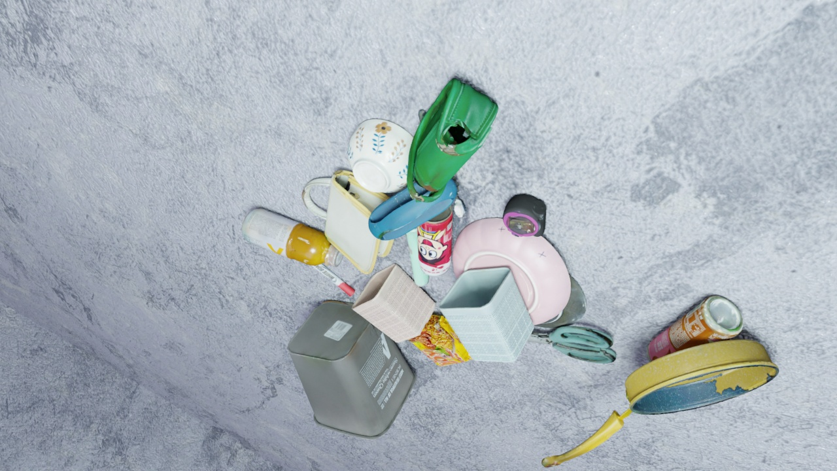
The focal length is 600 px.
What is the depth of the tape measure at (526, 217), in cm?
81.6
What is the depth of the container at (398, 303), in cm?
107.8
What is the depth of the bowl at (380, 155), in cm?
84.6
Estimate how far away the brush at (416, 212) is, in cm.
82.5
